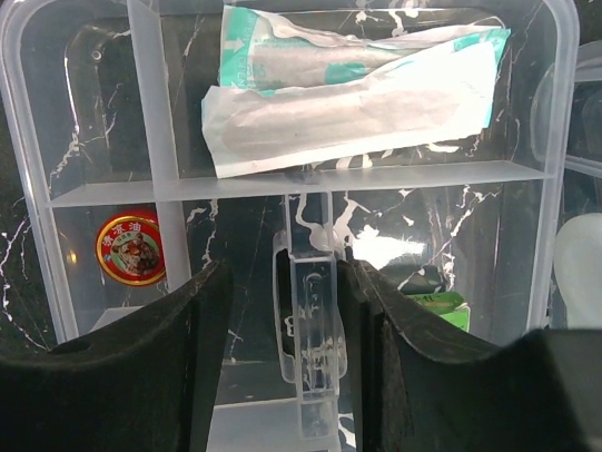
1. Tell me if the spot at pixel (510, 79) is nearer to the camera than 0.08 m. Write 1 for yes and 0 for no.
0
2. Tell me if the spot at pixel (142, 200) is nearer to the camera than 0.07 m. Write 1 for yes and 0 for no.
0
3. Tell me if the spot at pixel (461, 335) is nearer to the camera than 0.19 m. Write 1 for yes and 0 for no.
1
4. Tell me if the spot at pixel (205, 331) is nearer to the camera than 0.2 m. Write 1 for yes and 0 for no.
1
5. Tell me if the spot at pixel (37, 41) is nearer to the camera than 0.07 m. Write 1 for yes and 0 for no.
0
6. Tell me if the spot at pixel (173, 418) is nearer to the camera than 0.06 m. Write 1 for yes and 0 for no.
0
